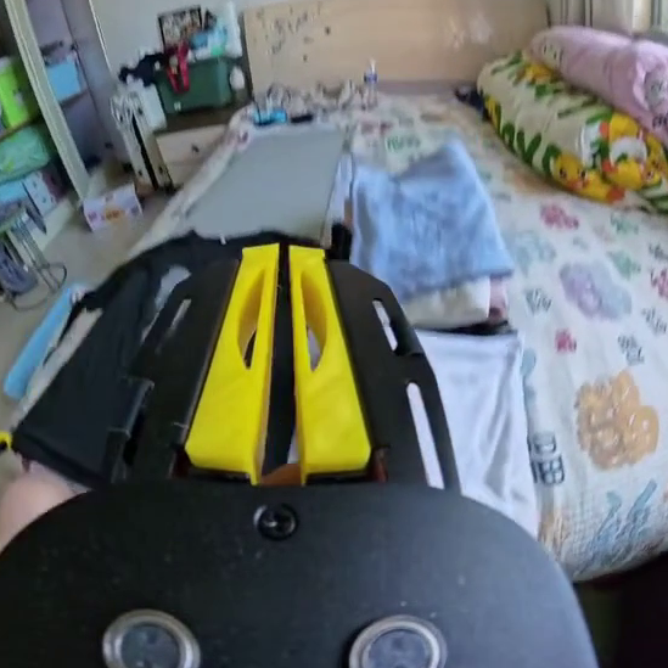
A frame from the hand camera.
### Is the camera more than 1.4 m away from the spot at pixel (91, 240)? Return a boolean.
True

### Find the distance between the spot at pixel (542, 240) and the camera. (in m) A rough figure will do. Reply in plain English.
In camera coordinates, the spot at pixel (542, 240) has a depth of 1.2 m.

### As seen in the photo, which lies farther from the camera: the spot at pixel (78, 124) or the spot at pixel (209, 177)? Reply in plain English.
Between the spot at pixel (78, 124) and the spot at pixel (209, 177), the greater distance from the camera belongs to the spot at pixel (78, 124).

### Camera-to-spot at pixel (94, 141) range (m)? A rough figure will do. Reply in plain English.
The z-distance from the camera to the spot at pixel (94, 141) is 3.2 m.

### From where this photo was taken, how far away is the spot at pixel (74, 37) (m)? A rough figure will do. Reply in plain English.
As far as I can tell, the spot at pixel (74, 37) is 2.1 m from the camera.

